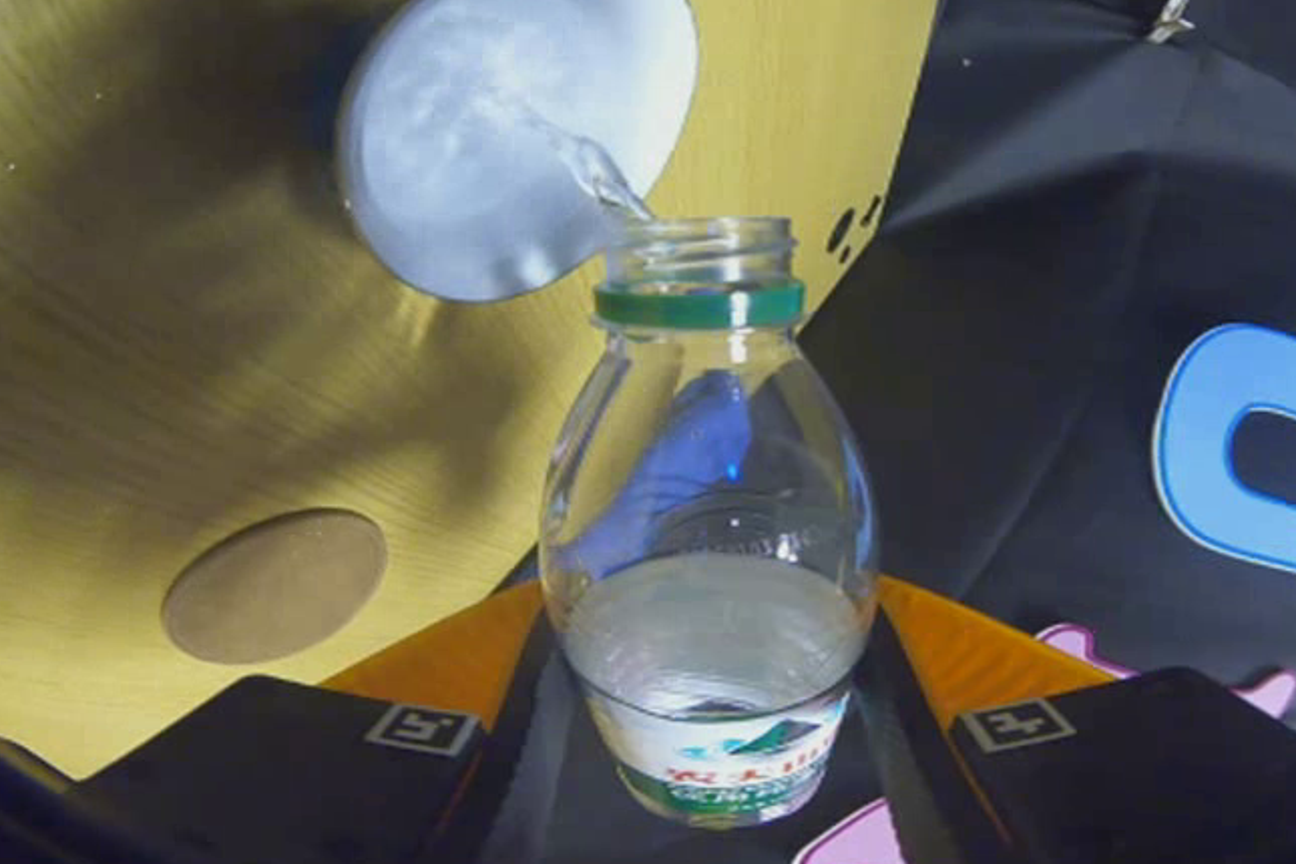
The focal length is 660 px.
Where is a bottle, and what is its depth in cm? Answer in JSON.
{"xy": [712, 521], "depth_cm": 10.1}
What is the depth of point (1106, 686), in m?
0.077
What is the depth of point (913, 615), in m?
0.119
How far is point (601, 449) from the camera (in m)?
0.106
